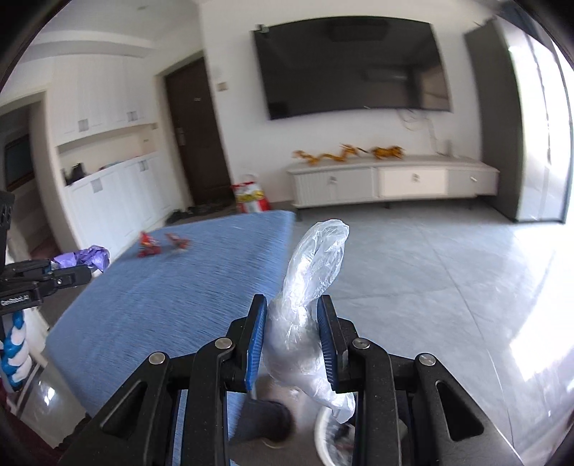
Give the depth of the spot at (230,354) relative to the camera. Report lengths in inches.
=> 2.8 inches.
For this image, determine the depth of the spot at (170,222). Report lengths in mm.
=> 2346 millimeters.
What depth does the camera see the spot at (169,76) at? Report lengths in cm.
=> 188.1 centimeters.
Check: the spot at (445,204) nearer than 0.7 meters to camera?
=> No.
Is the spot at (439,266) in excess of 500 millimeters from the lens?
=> Yes.
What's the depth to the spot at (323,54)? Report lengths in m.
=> 1.193 meters.
